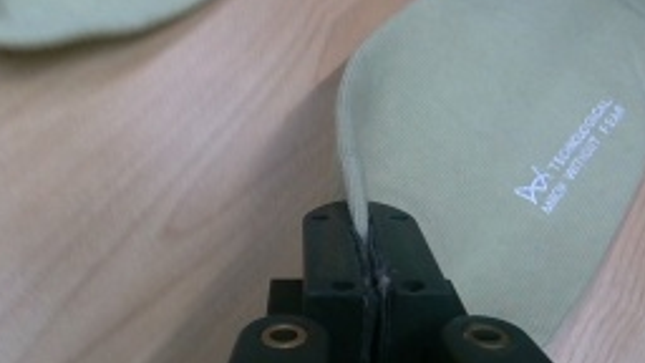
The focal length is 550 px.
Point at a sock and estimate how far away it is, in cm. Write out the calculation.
Position in the image: (515, 86)
Endpoints: (405, 13), (644, 167)
Span in the image = √((644 − 405)² + (167 − 13)²) = 284 px
Physical span ≈ 7.5 cm
Depth = focal length × physical span / span in the image = 550 × 7.5 / 284 = 14.5 cm
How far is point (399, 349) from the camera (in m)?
0.079
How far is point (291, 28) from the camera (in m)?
0.156
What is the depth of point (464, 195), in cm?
12.2
